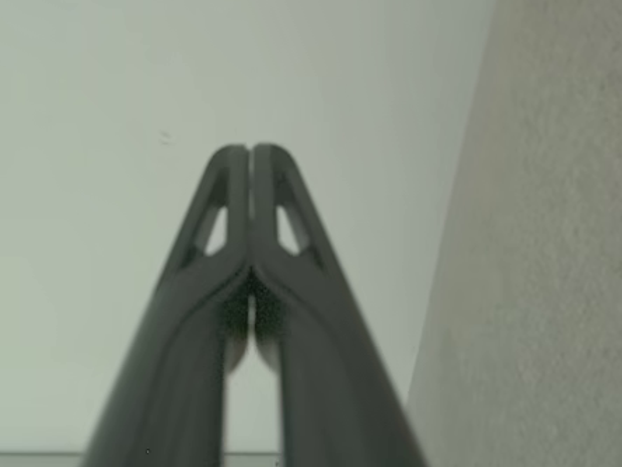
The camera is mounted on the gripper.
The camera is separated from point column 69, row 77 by 63.4 cm.
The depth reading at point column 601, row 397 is 26.3 cm.
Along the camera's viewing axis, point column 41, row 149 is 68.5 cm out.
